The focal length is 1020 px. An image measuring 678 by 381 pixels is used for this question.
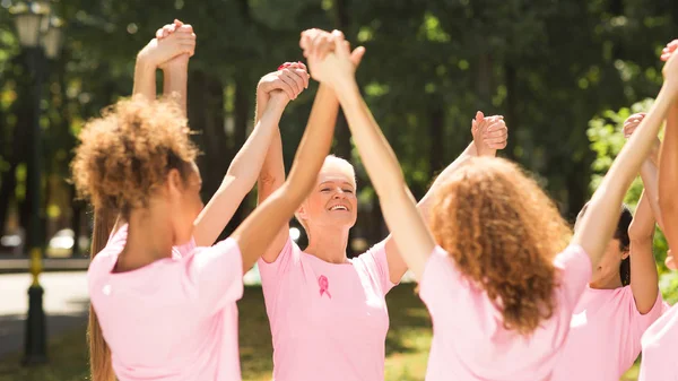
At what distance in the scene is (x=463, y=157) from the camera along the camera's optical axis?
424 centimetres

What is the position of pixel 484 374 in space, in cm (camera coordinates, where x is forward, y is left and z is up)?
(288, -41, -52)

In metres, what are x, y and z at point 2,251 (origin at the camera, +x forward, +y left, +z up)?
(53.16, 17.54, -3.18)

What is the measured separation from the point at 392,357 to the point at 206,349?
10.8 metres

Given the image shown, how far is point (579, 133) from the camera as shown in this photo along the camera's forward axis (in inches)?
949

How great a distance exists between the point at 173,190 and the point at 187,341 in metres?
0.45

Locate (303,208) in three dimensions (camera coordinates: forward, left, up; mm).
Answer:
(4285, 150, -76)

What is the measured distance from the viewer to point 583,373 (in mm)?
3941

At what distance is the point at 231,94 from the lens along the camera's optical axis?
36.1 metres

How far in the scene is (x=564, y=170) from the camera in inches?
1166

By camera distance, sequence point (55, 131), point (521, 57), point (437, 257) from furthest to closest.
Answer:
point (55, 131) → point (521, 57) → point (437, 257)

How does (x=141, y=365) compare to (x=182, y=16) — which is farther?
(x=182, y=16)

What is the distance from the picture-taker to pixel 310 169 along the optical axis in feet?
10.3

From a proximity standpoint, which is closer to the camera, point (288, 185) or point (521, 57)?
point (288, 185)

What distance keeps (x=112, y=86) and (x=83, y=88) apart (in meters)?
2.76

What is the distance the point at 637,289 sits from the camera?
12.9ft

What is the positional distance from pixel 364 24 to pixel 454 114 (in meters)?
5.53

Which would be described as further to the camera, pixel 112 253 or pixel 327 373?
pixel 327 373

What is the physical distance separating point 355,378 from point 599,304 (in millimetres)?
1033

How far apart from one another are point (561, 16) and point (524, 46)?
1611mm

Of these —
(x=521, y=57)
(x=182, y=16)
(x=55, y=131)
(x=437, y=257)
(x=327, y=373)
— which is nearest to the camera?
(x=437, y=257)

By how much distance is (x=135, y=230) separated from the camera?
3059 mm

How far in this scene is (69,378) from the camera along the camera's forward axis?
1257cm
